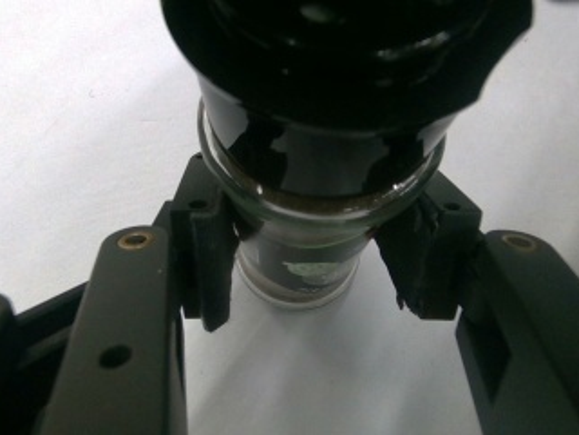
How far back from the lens is point <379, 314>?
(A) 13.0 centimetres
(B) 28.6 centimetres

A

Which is the more distant of point <578, 44> and point <431, 216>?
(A) point <578, 44>
(B) point <431, 216>

A

From this vantage point, how far off is point <44, 231>?
(A) 4.9 centimetres
(B) 6.9 centimetres
(C) 9.8 centimetres
(D) 13.9 centimetres

D

From this vantage point, how far off is point <408, 365>?
(A) 26.9 centimetres
(B) 58.1 centimetres
(C) 5.8 centimetres
(D) 12.4 centimetres

D

What's the distance between point <408, 365> and point <379, 314>?
(A) 3.7 centimetres
(B) 1.8 centimetres

B

Work out how far point <520, 100> is from the camera's viewpoint.
(A) 5.6 centimetres
(B) 3.2 centimetres
(C) 9.7 centimetres
(D) 16.8 centimetres

D

How far away does point <332, 396> sit from the point where this was shot?
(A) 12.0 centimetres
(B) 33.4 centimetres
(C) 20.0 centimetres
(D) 7.2 centimetres

A

Estimate the true distance between point <578, 44> and point <431, 216>.
(A) 56.6 centimetres
(B) 100.4 centimetres
(C) 18.0 centimetres
(D) 31.9 centimetres

C

